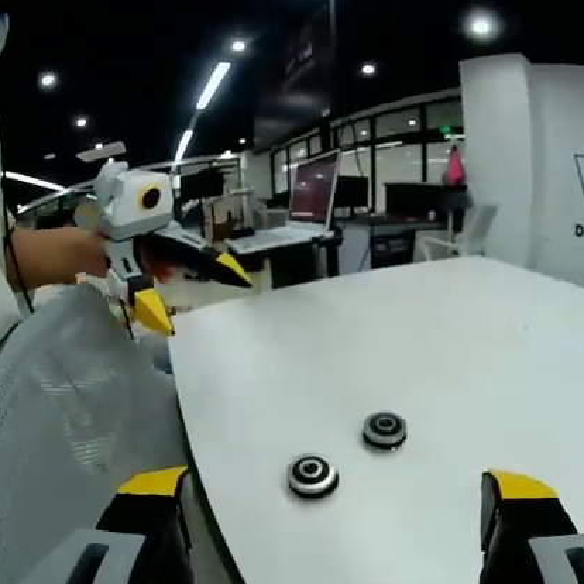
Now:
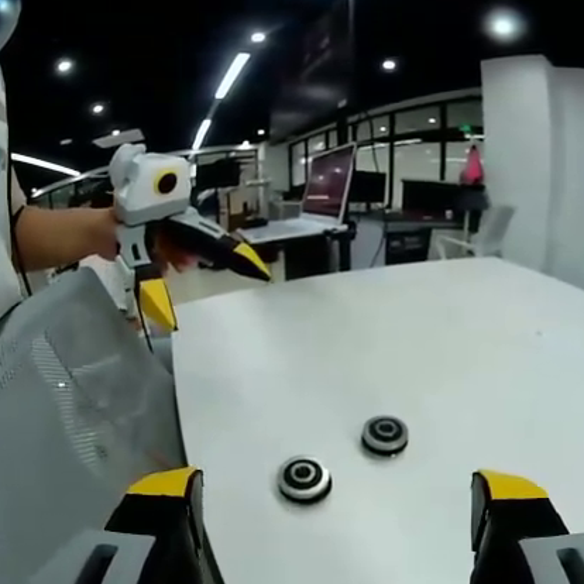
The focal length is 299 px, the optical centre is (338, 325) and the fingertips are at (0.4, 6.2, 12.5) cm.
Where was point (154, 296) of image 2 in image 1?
[150, 305]
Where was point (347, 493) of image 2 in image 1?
[352, 487]
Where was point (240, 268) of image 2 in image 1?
[224, 278]
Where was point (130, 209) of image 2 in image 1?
[116, 224]
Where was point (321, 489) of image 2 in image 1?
[328, 484]
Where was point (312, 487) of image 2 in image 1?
[319, 482]
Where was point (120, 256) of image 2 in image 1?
[112, 269]
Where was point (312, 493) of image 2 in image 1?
[319, 487]
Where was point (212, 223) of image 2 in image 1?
[195, 235]
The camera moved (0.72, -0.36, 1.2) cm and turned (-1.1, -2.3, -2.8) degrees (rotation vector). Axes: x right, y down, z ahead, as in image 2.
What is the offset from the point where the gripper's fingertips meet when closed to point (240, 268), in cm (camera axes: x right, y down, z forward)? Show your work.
Match in image 1: (224, 278)
Lens distortion: small
Without the rotation = (224, 278) rotated by (1.1, 2.3, 2.8) degrees = (240, 268)
Shift in x = 240 - 240 = 0 px, too small to triangulate
Depth ≈ 27.6 cm
Right of the camera ≈ -9.5 cm
Down from the camera ≈ -5.5 cm
Offset = (right, down, depth) - fingertips = (-9.5, -5.5, 27.6) - (0.4, 6.2, 12.5) = (-9.9, -11.7, 15.1) cm
Between the fingers? no
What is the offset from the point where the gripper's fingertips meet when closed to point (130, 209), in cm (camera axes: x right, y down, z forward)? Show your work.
Match in image 1: (116, 224)
Lens distortion: too large to triangulate
Depth ≈ 20.9 cm
Right of the camera ≈ -18.9 cm
Down from the camera ≈ -10.6 cm
Offset = (right, down, depth) - fingertips = (-18.9, -10.6, 20.9) - (0.4, 6.2, 12.5) = (-19.3, -16.8, 8.4) cm
Between the fingers? no
